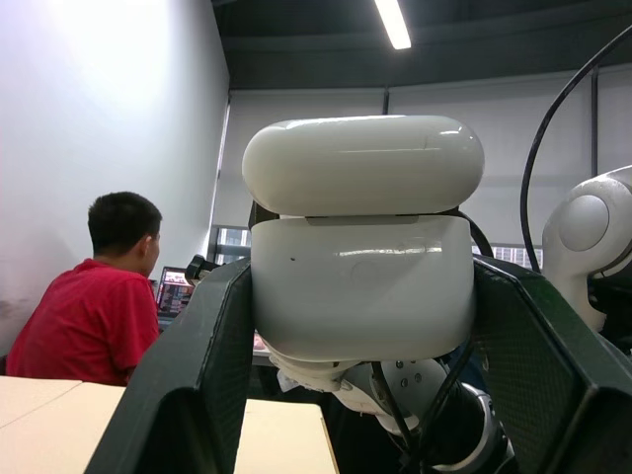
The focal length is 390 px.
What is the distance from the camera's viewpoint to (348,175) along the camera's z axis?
81mm

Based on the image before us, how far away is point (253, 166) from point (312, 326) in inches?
1.49

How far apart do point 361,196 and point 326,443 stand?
53.6cm

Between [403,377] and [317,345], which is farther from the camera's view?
[403,377]

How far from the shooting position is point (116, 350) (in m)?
0.869

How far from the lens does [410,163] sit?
0.080 metres

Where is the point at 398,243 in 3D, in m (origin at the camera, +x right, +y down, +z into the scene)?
(0.019, 0.001, 0.087)

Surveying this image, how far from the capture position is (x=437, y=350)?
84 millimetres

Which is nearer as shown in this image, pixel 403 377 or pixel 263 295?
pixel 263 295

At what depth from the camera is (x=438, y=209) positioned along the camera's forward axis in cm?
8.6

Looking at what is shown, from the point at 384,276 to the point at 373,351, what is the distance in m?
0.016

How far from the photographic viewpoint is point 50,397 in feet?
1.936

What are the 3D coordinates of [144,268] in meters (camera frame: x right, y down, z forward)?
(-0.447, 0.078, 1.022)

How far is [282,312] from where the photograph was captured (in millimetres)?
87

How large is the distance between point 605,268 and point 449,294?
0.241m

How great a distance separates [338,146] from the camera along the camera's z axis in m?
0.080

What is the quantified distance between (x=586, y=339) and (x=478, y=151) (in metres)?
0.042

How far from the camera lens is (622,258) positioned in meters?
0.250

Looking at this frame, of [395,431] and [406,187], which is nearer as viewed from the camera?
[406,187]

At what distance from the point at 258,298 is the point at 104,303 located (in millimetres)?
918

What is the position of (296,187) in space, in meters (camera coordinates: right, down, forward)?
(-0.004, -0.011, 0.083)
